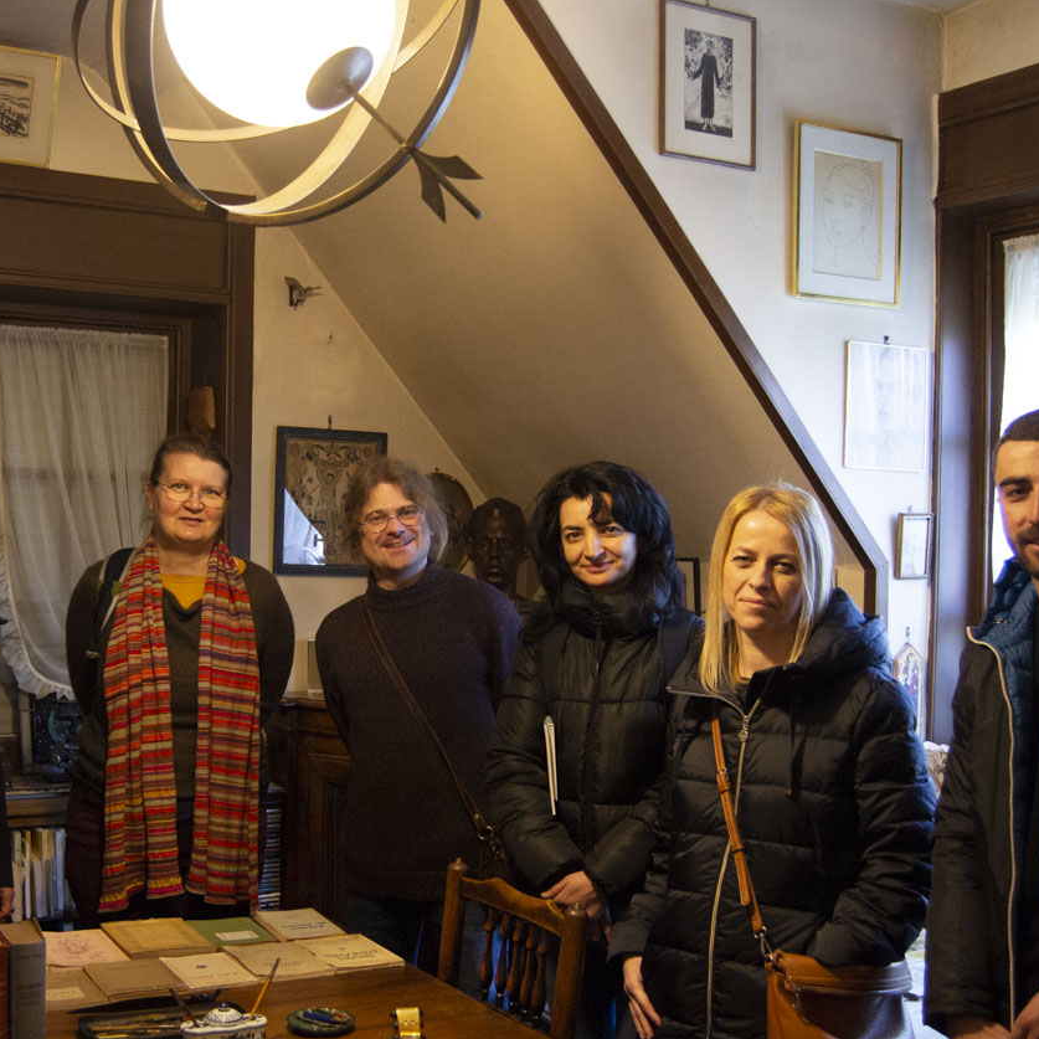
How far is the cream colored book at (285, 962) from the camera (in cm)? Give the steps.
Opposite edges: (223, 949), (333, 973)
Physical size ~ 18.3 cm
Apparent size = sqrt((333 - 223)**2 + (973 - 949)**2) = 113 px
Focal length ~ 1330 px
Distance from the camera = focal length * physical size / apparent size = 1330 * 18.3 / 113 = 215.4 cm
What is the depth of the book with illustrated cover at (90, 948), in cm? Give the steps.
Opposite edges: (46, 961), (127, 956)
Physical size ~ 13.6 cm
Apparent size = sqrt((127 - 46)**2 + (961 - 956)**2) = 81 px
Distance from the camera = focal length * physical size / apparent size = 1330 * 13.6 / 81 = 223.3 cm
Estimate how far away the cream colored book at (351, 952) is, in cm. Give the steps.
Opposite edges: (297, 943), (405, 963)
Physical size ~ 18.3 cm
Apparent size = sqrt((405 - 297)**2 + (963 - 943)**2) = 110 px
Distance from the camera = focal length * physical size / apparent size = 1330 * 18.3 / 110 = 221.3 cm
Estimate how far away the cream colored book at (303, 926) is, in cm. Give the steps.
Opposite edges: (253, 915), (342, 930)
Physical size ~ 16.3 cm
Apparent size = sqrt((342 - 253)**2 + (930 - 915)**2) = 90 px
Distance from the camera = focal length * physical size / apparent size = 1330 * 16.3 / 90 = 240.9 cm
